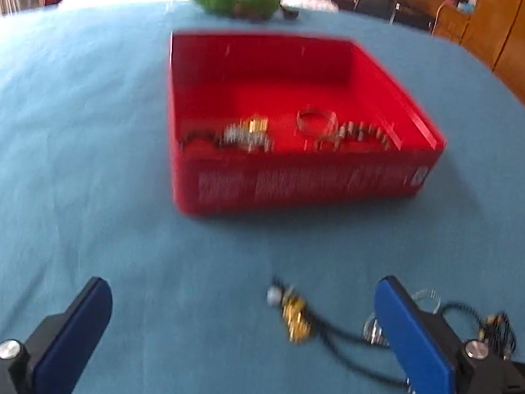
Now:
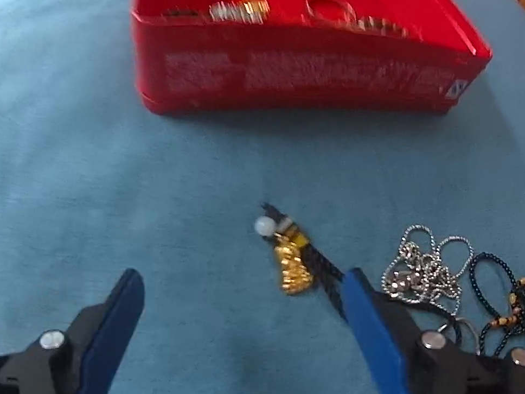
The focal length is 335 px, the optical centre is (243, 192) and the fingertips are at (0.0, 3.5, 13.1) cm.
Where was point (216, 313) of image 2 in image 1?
[242, 359]
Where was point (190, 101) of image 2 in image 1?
[215, 208]
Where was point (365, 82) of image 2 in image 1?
[343, 184]
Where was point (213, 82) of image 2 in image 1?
[232, 194]
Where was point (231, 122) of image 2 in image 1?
[245, 222]
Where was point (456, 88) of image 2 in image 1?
[419, 176]
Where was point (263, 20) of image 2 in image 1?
[265, 138]
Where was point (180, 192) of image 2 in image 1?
[211, 274]
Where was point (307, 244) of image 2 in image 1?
[305, 306]
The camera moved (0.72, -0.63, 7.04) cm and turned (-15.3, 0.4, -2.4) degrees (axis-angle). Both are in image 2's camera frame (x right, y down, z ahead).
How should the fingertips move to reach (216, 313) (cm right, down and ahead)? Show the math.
In image 1: (242, 359)
Lens distortion: too large to triangulate
Depth ≈ 15.2 cm
Right of the camera ≈ -1.3 cm
Down from the camera ≈ 5.8 cm
From the fingertips = (right, down, depth) - fingertips = (-1.3, 5.8, 15.2) - (0.0, 3.5, 13.1) = (-1.3, 2.3, 2.1) cm
Between the fingers? no
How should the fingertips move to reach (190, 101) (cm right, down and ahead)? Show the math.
In image 1: (215, 208)
Lens distortion: too large to triangulate
Depth ≈ 18.8 cm
Right of the camera ≈ -3.1 cm
Down from the camera ≈ -5.3 cm
From the fingertips = (right, down, depth) - fingertips = (-3.1, -5.3, 18.8) - (0.0, 3.5, 13.1) = (-3.1, -8.8, 5.7) cm
Between the fingers? no
